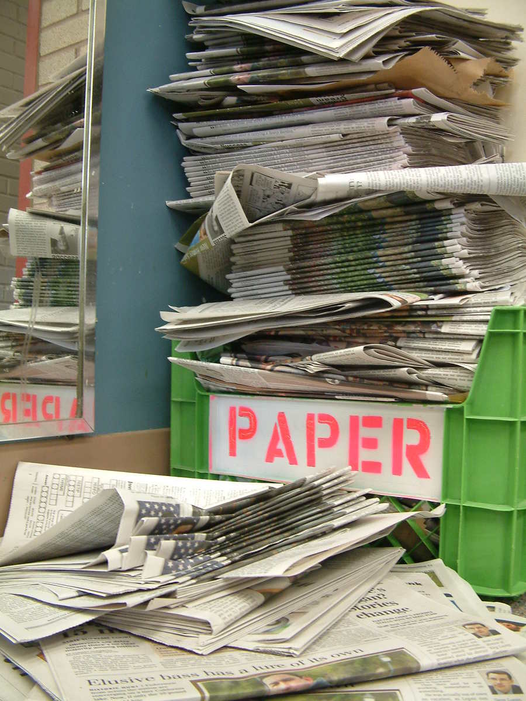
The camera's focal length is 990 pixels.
Seen from the camera, the white sign @ (328, 441) lies at a depth of 1192 mm.
In the real world, the longest dimension of the white sign @ (328, 441) is about 280 mm.
